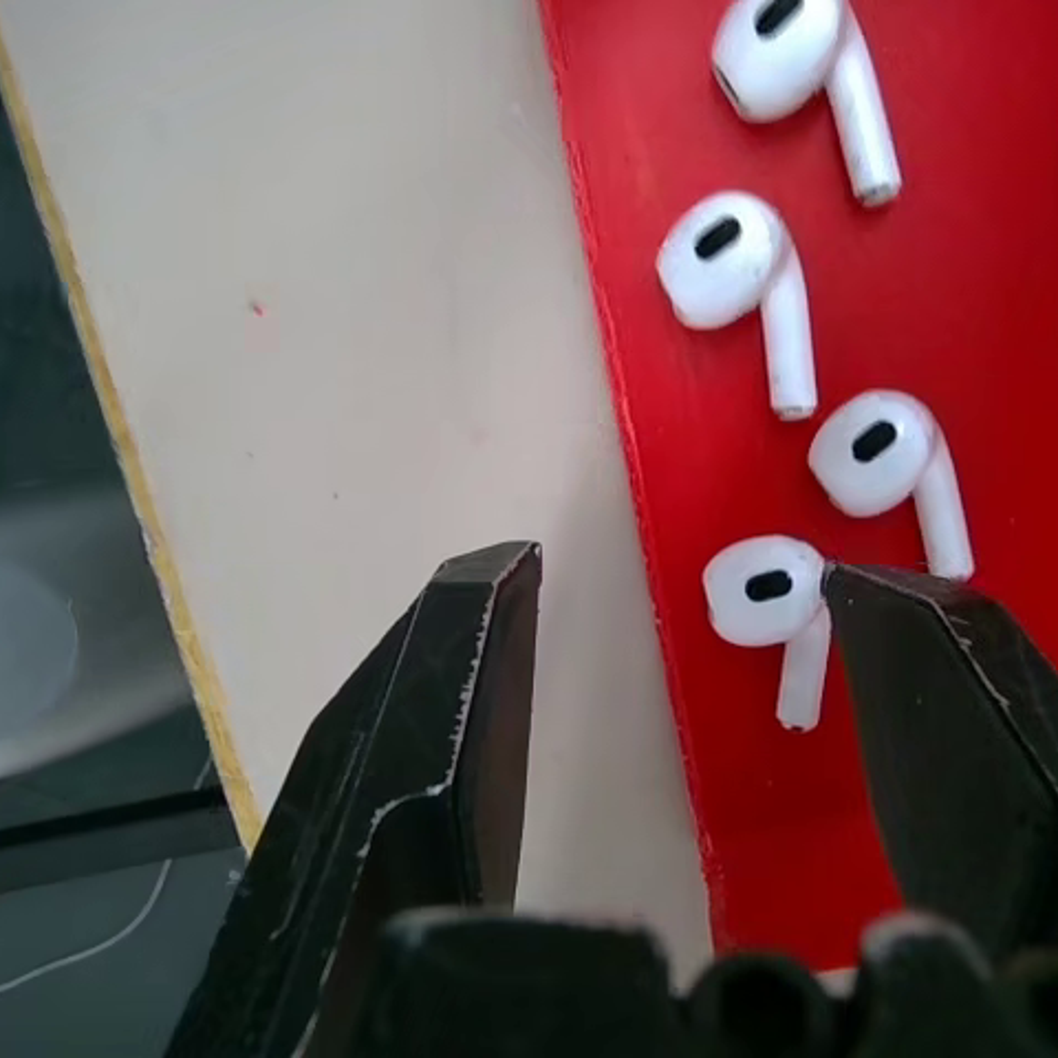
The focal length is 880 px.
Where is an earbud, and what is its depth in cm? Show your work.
Position in the image: (880, 452)
Endpoints: (836, 411), (968, 543)
Apparent size = √((968 − 836)² + (543 − 411)²) = 187 px
Real size ≈ 2.8 cm
Depth = focal length × real size / apparent size = 880 × 2.8 / 187 = 13.2 cm
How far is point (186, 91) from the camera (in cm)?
12.0
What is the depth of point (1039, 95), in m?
0.123
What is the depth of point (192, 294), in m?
0.125
